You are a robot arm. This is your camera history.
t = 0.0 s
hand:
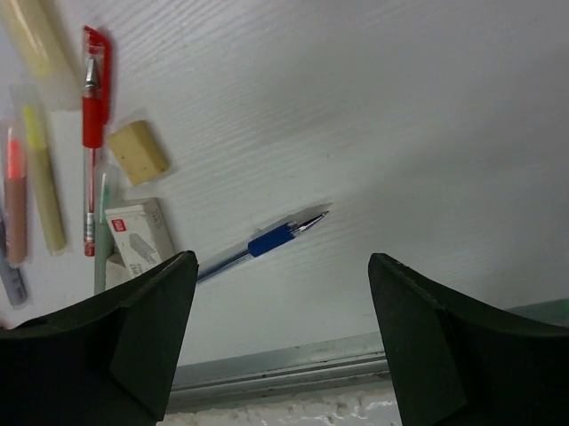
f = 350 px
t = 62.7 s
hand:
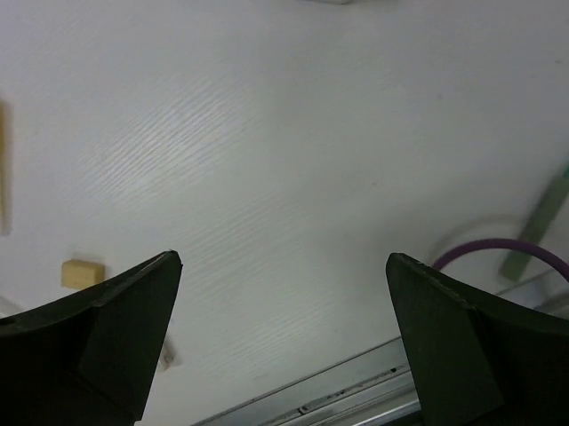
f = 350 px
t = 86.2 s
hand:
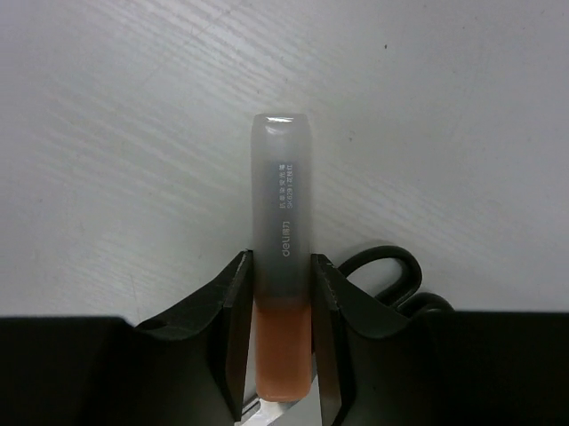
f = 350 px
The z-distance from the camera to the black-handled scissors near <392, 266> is 15.7cm.
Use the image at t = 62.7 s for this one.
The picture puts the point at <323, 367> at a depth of 27.4cm.
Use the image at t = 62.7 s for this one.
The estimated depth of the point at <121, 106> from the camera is 26.9cm.
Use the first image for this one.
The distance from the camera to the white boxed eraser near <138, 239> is 21.8cm.
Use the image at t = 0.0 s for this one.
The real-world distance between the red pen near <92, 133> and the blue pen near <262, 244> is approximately 11.9cm.
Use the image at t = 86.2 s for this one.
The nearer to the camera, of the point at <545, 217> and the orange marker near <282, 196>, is the orange marker near <282, 196>.
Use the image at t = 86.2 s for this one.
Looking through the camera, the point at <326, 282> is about 10.6cm away.
